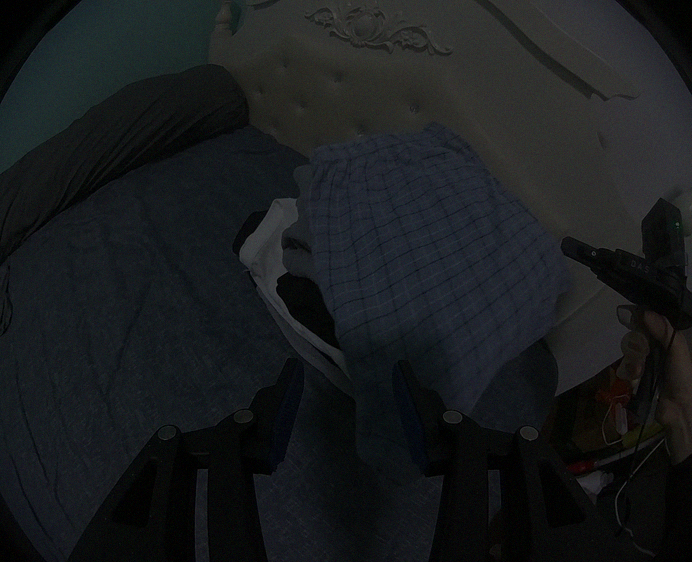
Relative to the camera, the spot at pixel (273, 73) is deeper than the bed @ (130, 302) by 0.176 meters.
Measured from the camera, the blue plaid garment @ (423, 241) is 0.172 meters away.
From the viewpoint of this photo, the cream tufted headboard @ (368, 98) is 0.428 meters away.
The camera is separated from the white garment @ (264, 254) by 0.318 meters.
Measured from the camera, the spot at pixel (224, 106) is 0.561 meters away.
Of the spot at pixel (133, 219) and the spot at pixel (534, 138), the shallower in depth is the spot at pixel (534, 138).
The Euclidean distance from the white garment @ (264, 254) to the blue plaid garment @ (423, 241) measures 0.213 meters.
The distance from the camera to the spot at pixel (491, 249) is 0.165 meters.
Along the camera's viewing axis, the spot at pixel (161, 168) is 0.527 meters out.
